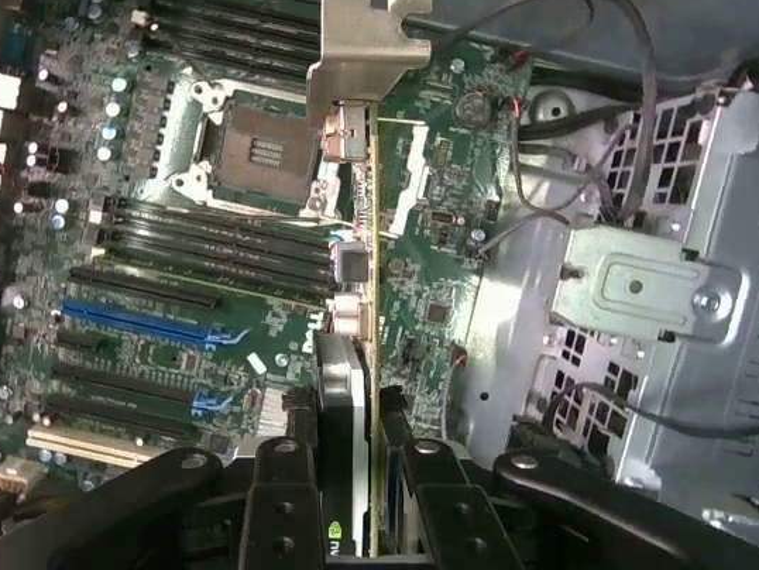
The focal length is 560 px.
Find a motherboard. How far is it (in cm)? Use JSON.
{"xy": [184, 223], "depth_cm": 33.4}
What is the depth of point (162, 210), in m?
0.332
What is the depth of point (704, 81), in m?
0.306
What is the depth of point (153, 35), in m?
0.322
